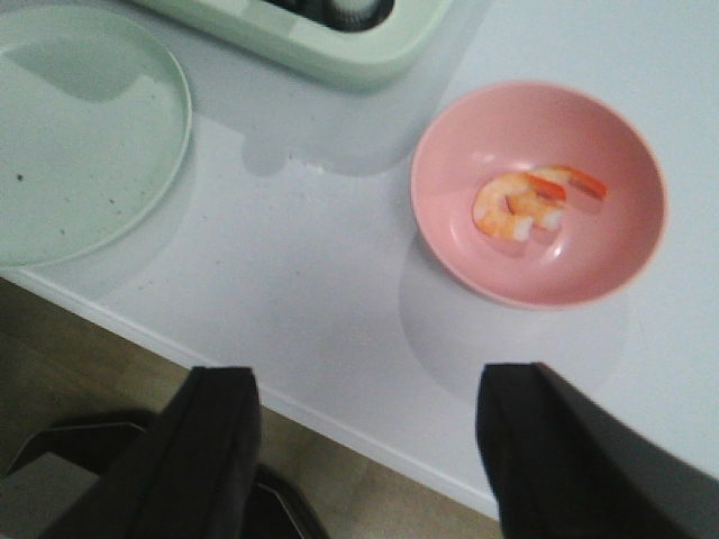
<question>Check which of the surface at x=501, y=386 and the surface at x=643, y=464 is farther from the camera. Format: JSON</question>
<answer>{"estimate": "surface at x=501, y=386"}</answer>
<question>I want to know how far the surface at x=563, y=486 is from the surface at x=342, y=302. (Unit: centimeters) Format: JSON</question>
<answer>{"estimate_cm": 25.0}</answer>
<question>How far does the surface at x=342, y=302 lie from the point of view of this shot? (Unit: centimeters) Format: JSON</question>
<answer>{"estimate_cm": 32.7}</answer>
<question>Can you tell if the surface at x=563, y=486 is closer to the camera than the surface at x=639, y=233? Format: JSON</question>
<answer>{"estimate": true}</answer>
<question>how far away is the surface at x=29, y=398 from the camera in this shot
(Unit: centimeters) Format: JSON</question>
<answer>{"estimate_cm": 106.6}</answer>
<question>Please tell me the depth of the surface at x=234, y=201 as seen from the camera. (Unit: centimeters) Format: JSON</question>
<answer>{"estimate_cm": 34.5}</answer>
